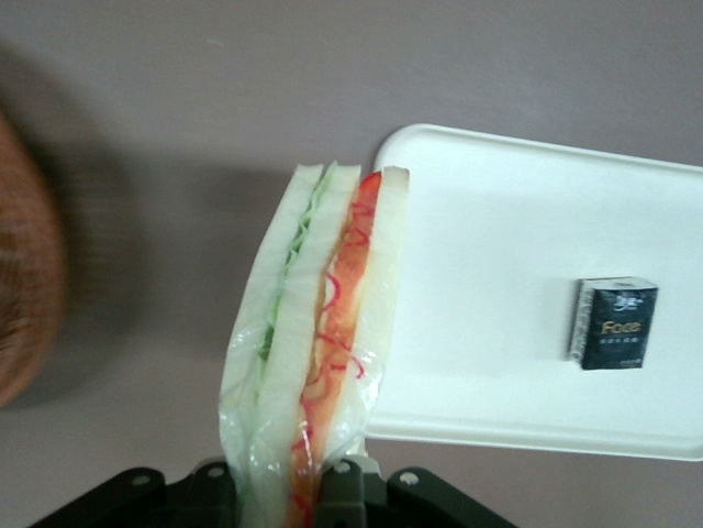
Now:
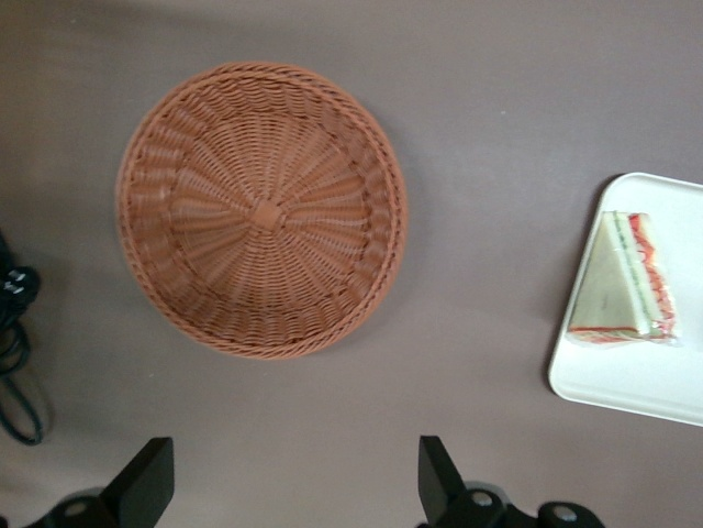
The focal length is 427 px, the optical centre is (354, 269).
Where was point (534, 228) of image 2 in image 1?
hidden
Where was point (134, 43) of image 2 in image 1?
out of view
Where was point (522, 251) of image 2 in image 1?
hidden
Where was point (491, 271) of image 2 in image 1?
[243, 280]
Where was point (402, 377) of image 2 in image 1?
[153, 427]
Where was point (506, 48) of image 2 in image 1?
out of view
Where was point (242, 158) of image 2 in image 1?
out of view
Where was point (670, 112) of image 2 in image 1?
[462, 35]
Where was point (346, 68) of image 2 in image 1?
out of view
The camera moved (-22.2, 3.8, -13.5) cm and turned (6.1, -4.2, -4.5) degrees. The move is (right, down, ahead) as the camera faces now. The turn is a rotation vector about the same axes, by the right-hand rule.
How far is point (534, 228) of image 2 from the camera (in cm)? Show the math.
Match in image 1: hidden, so can't triangulate
Estimated depth ≈ 47.2 cm
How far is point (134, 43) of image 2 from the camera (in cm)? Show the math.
Match in image 1: out of view, so can't triangulate
Estimated depth ≈ 45.2 cm
